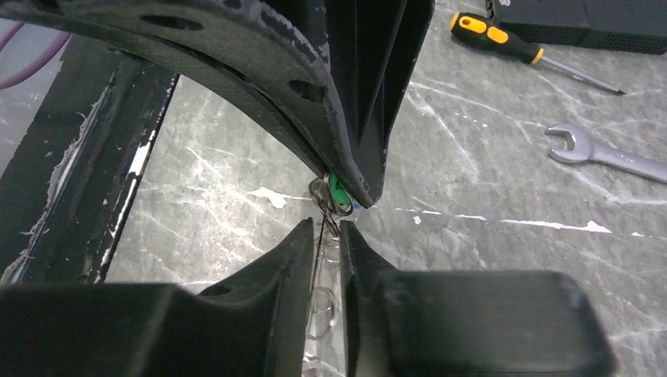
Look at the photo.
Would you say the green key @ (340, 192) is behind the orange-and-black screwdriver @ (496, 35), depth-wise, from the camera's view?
No.
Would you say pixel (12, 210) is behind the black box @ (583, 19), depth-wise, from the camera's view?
No.
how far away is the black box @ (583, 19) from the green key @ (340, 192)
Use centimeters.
Roughly 41.3 cm in a straight line.
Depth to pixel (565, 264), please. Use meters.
It's about 0.294 m away.
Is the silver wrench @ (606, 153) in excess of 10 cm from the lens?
Yes.
